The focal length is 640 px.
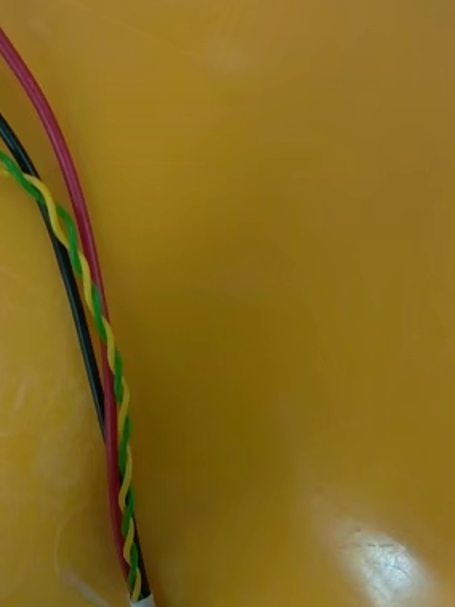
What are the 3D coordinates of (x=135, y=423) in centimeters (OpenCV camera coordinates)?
(-1.6, 2.1, 10.6)

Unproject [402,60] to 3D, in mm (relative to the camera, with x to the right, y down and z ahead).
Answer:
(24, -33, 94)

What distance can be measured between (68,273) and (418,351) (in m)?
0.058

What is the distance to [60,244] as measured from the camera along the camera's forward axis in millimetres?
96

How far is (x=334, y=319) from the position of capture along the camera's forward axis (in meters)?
0.104

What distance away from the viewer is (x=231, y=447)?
0.359 ft

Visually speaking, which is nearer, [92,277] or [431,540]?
[92,277]

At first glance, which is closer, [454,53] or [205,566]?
[454,53]

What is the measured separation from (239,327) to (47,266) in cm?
3.2

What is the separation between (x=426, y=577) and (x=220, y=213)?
0.266ft

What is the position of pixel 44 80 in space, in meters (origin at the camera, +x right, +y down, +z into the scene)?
(-0.026, -0.031, 0.090)

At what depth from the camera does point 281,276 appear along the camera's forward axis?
101 millimetres

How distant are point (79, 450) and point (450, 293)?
0.067 m

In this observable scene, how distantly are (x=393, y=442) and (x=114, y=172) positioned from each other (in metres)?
0.066

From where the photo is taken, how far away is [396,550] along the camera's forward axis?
11.9 centimetres

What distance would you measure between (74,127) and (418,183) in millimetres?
51

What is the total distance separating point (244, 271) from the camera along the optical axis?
0.101 m

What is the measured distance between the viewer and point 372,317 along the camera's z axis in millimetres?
105

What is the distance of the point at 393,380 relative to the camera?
108 millimetres

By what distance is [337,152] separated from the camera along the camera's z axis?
0.097m

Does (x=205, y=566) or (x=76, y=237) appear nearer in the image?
(x=76, y=237)
